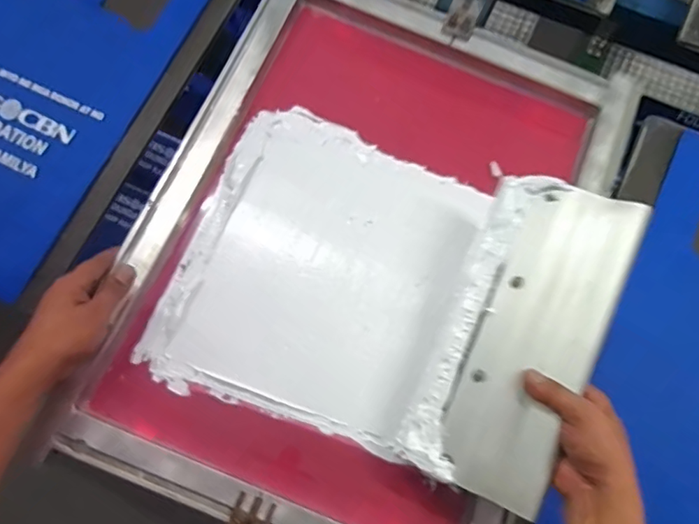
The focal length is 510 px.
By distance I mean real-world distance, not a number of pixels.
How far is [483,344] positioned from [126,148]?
0.55m

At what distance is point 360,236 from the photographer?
599mm

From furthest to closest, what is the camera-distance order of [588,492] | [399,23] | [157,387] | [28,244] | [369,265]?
[28,244], [399,23], [369,265], [157,387], [588,492]

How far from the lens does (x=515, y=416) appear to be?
451 mm

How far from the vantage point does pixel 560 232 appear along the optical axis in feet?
1.64

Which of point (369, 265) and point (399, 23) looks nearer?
point (369, 265)

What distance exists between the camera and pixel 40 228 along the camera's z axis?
0.77 metres

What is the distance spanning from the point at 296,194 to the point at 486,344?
276mm

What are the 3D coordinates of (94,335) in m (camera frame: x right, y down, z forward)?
(-0.242, 0.071, 0.484)

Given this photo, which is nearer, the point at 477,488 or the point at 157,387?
the point at 477,488

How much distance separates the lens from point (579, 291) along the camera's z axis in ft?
1.56

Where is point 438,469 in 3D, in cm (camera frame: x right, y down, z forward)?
(8.3, 19.3, 46.6)

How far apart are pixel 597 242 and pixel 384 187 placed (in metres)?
0.24

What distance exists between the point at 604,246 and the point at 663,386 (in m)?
0.30

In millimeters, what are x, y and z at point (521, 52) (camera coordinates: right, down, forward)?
(220, -266, 677)

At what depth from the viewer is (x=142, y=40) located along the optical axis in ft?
2.68

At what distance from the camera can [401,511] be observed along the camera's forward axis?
1.699 ft

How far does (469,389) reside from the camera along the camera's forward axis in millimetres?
481

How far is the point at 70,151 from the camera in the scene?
733mm

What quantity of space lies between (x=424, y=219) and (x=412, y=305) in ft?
0.35

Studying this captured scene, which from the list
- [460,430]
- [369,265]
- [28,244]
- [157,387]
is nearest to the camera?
[460,430]

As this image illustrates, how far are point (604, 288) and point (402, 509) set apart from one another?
29.7cm
